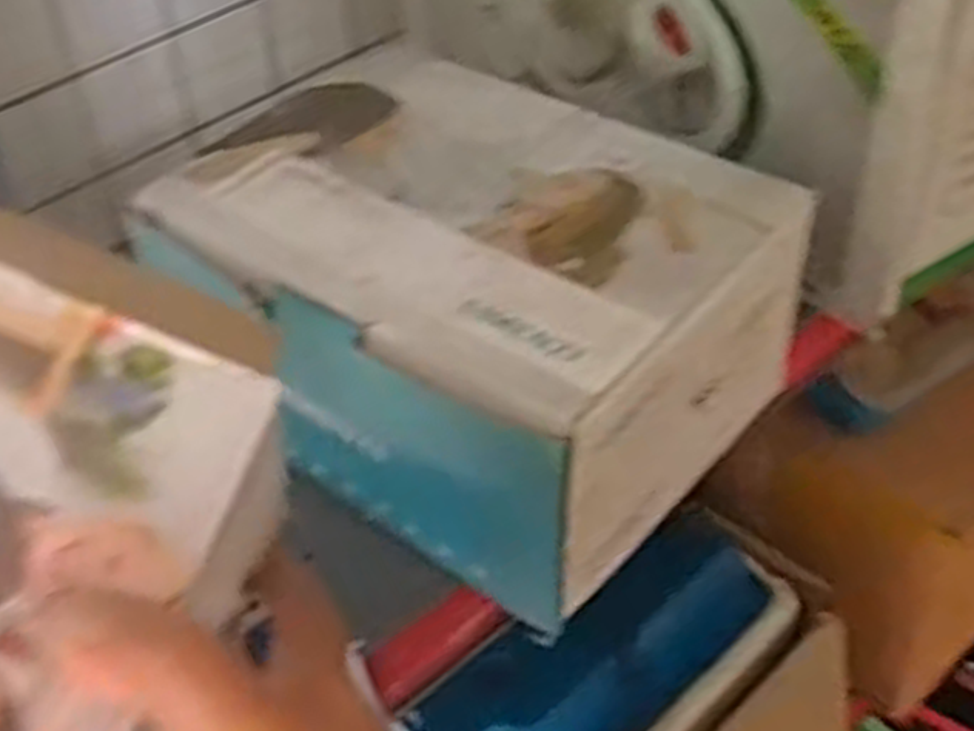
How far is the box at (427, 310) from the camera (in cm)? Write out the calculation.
Opposite edges: (146, 184), (657, 526)
Physical span: about 23.2 cm
Span in the image = sqrt((657 - 146)^2 + (526 - 184)^2) = 615 px
Focal length: about 1180 px
Depth = focal length * physical span / span in the image = 1180 * 23.2 / 615 = 44.5 cm
